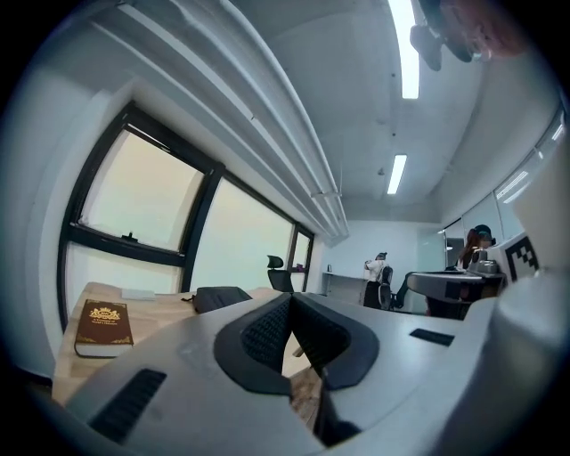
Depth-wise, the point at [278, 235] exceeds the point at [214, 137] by 1.25 m.
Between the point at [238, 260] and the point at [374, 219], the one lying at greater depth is the point at [374, 219].
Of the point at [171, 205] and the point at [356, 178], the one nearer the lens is the point at [171, 205].
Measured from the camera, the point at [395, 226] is 2.94 m away.
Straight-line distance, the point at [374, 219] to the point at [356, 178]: 1.25 m.
